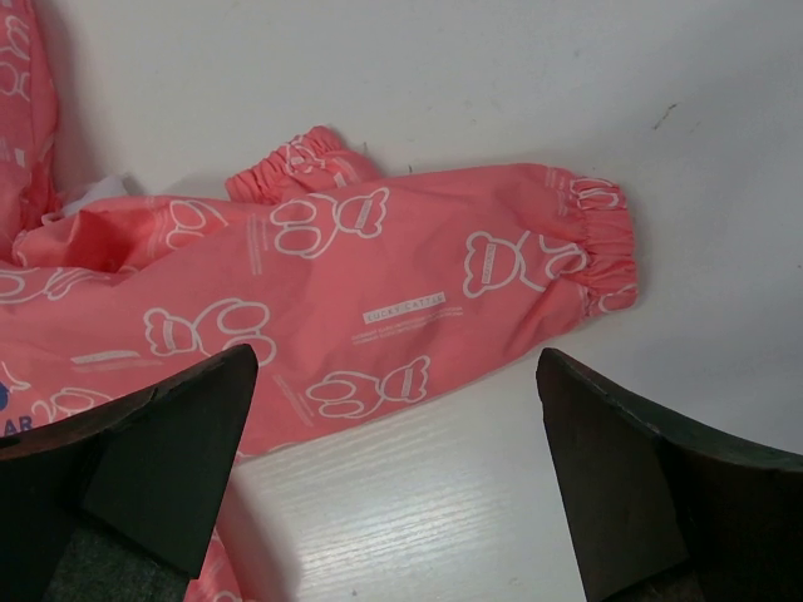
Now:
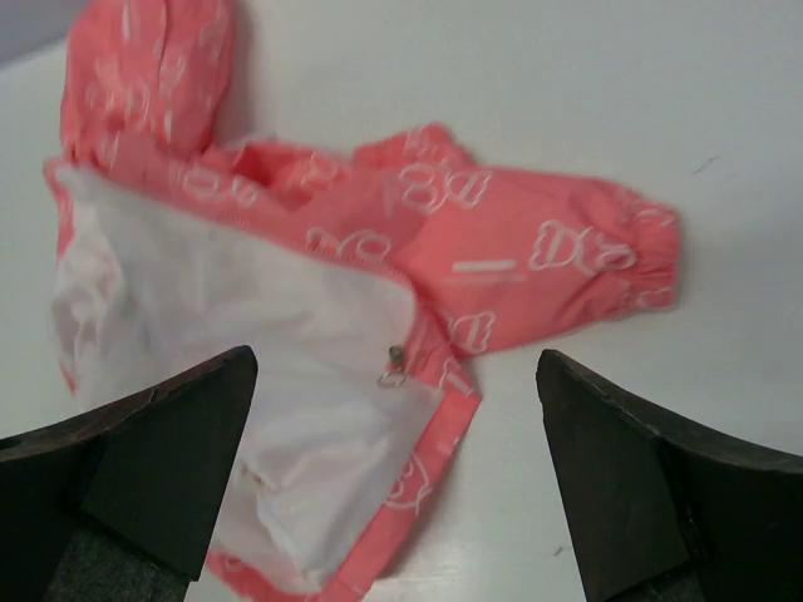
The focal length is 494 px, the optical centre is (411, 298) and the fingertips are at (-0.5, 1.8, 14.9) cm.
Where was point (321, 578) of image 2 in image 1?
out of view
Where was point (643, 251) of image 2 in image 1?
[594, 246]
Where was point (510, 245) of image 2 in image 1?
[432, 274]
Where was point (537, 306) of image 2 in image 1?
[482, 338]
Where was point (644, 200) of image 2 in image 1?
[580, 179]
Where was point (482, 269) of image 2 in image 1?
[404, 311]
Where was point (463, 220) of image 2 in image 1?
[367, 256]
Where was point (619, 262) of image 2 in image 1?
[570, 266]
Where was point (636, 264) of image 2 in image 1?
[590, 263]
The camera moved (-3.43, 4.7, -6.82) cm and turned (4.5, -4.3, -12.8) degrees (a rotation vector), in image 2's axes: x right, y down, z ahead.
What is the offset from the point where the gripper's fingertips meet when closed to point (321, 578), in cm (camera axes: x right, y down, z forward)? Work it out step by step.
Match in image 1: out of view, so can't triangulate
Estimated depth ~ 30.3 cm
Right of the camera ~ -5.6 cm
Down from the camera ~ 17.4 cm
From the fingertips = (right, down, depth) - fingertips = (-5.6, 17.4, 30.3) - (-0.5, 1.8, 14.9) = (-5.1, 15.6, 15.4) cm
Between the fingers? no
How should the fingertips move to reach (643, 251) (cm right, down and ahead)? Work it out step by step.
Match in image 1: (594, 246)
Lens distortion: small
Corrected for the turn = (594, 246) rotated by (-4.5, 4.3, 12.8) degrees = (640, 331)
Disparity in y = 331 - 251 = 80 px
Pixels from centre = 331 - 298 = 33 px
Depth = (focal length * move down - pixels from centre * move ahead) / disparity = (494 * 4.7 - 33 * (-6.82)) / 80 = (2321.8 - (-225.06)) / 80 = 2546.86 / 80 = 31.8 cm
Right of the camera = (x - centre x) * depth / focal length = (643 - 411) * 31.8 / 494 = 14.9 cm
Down from the camera = (y - centre y) * depth / focal length = (251 - 298) * 31.8 / 494 = -3.0 cm
From the fingertips = (right, down, depth) - fingertips = (14.9, -3.0, 31.8) - (-0.5, 1.8, 14.9) = (15.4, -4.8, 16.9) cm
Between the fingers? no
